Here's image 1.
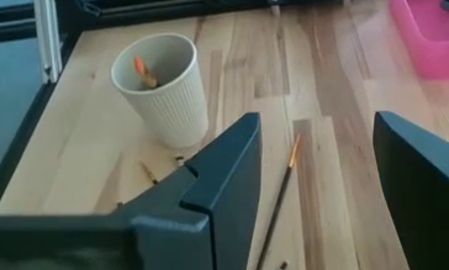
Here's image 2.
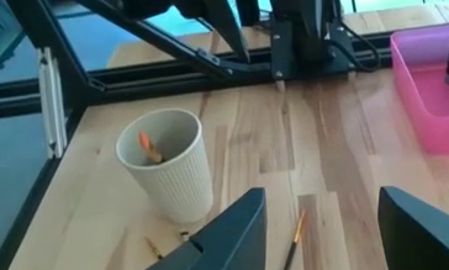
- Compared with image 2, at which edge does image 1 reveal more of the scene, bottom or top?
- bottom
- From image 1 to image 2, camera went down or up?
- up
